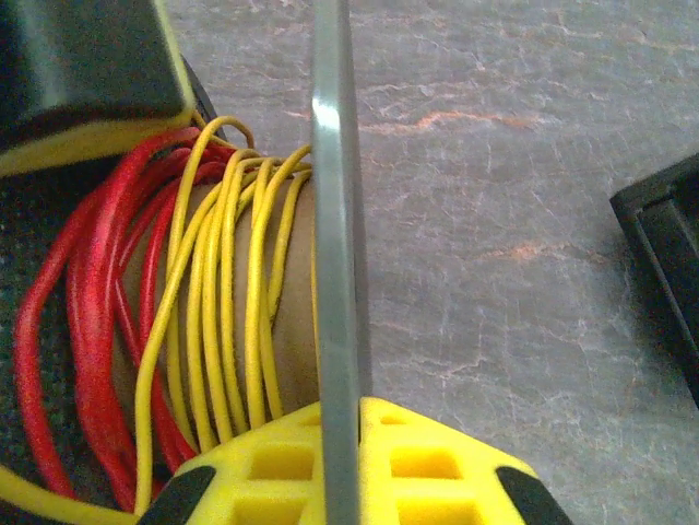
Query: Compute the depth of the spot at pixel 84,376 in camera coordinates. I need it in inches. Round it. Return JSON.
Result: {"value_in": 4}
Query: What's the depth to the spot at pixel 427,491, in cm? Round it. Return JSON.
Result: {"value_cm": 6}
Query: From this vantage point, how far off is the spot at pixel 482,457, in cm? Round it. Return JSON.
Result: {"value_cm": 7}
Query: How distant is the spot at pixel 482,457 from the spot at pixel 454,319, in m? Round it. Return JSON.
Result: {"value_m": 0.18}
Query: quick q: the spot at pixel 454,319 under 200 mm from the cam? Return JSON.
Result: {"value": false}
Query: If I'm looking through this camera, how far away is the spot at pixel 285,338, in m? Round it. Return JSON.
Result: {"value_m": 0.11}
